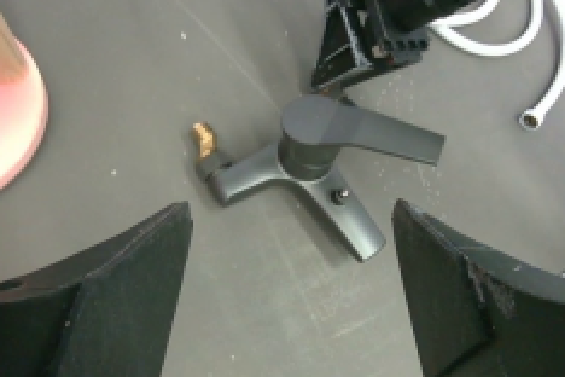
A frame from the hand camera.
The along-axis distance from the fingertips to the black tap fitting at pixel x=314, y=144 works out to 0.12 m.
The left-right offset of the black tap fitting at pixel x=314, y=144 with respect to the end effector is 0.02 m to the right.
